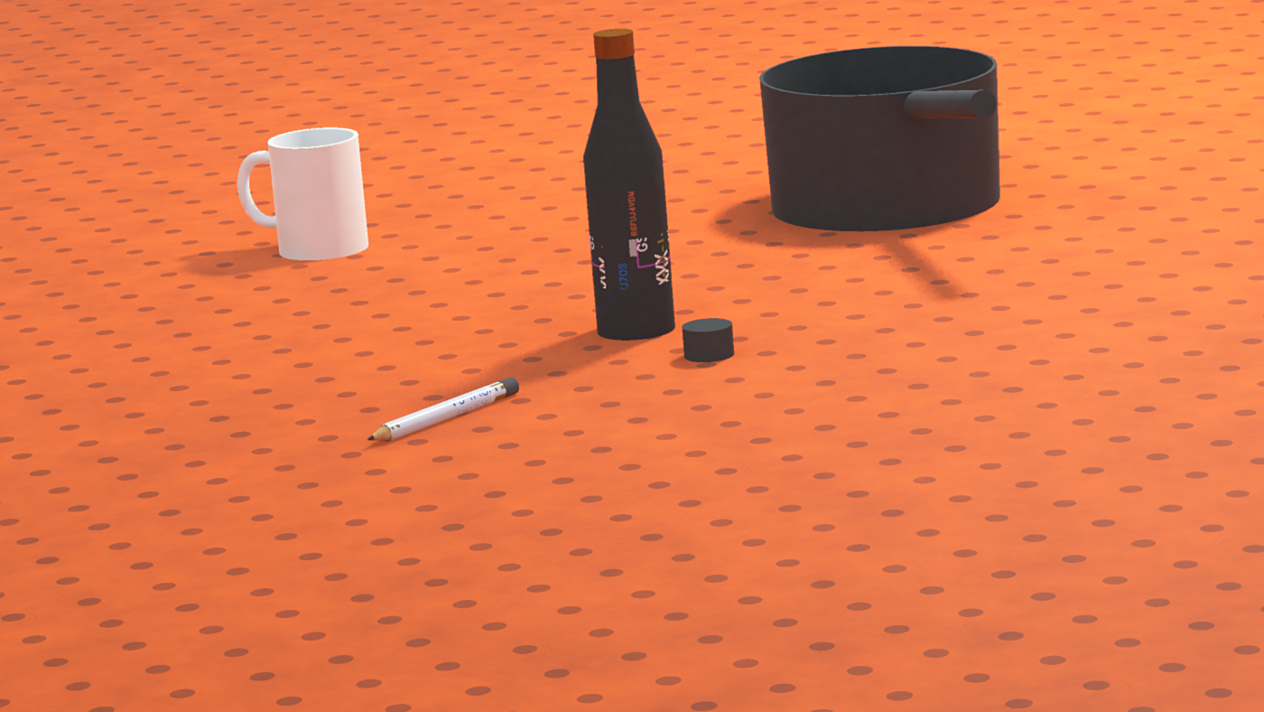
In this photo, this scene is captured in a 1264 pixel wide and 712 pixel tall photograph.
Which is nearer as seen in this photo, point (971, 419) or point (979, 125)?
point (971, 419)

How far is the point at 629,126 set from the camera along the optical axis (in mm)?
2953

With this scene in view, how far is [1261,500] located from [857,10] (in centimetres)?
175.7

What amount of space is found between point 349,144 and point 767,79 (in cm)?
35.9

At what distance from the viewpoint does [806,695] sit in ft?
7.32

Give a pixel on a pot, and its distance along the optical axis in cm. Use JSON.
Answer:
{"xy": [882, 137], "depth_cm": 323.3}

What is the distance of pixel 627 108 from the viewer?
2.96 meters

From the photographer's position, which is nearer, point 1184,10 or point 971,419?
point 971,419

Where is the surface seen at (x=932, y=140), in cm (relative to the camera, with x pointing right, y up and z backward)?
(24.7, 17.7, -324.1)

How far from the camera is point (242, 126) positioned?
3.86 meters

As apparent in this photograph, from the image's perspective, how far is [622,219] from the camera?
9.719 ft

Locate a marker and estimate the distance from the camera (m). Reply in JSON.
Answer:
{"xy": [446, 410], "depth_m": 2.812}

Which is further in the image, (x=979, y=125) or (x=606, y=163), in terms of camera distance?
(x=979, y=125)

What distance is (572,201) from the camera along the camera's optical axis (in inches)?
135.61

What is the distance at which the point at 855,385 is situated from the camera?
282.5cm

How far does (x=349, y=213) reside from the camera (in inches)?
130.25

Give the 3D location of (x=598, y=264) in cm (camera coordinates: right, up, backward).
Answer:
(-2.6, 6.9, -298.5)

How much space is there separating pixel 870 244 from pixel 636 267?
31.1 centimetres

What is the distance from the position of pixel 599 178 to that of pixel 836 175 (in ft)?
1.15
